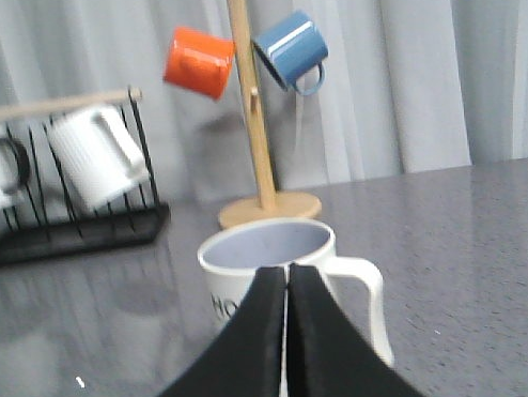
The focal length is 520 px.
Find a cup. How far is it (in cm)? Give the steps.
Pixel: (200, 56)
Edges: (169, 53), (230, 72)
Size in pixels = √((230 - 169)² + (72 - 53)²) = 64 px
Actual size ≈ 7.0 cm
Depth = focal length · actual size / size in pixels = 520 · 7.0 / 64 = 56.9 cm
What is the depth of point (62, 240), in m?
0.69
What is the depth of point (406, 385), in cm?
7.1
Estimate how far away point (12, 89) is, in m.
0.77
